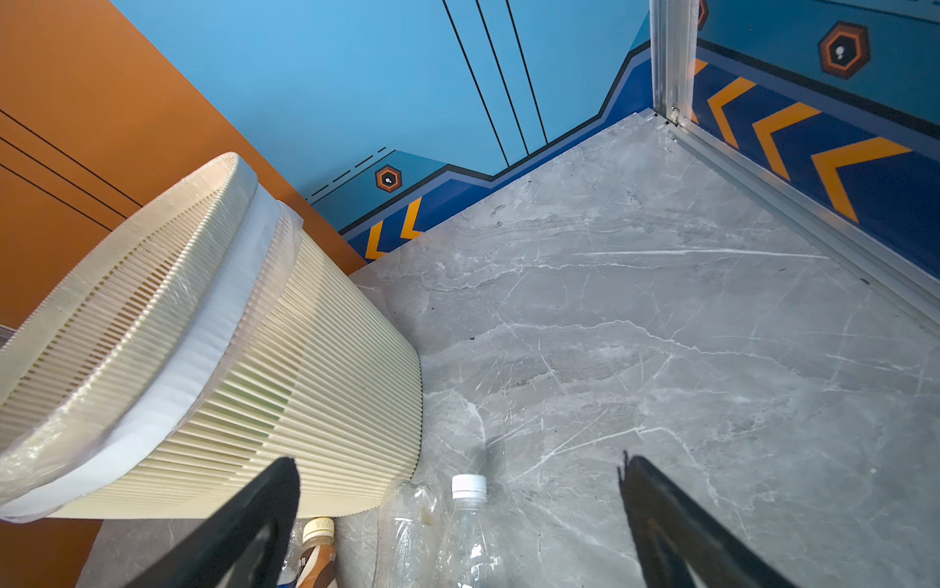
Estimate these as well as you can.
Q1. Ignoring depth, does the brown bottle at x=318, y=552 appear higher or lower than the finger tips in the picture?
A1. lower

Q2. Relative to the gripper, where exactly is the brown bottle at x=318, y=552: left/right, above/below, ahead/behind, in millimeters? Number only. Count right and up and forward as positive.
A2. [-144, -300, 130]

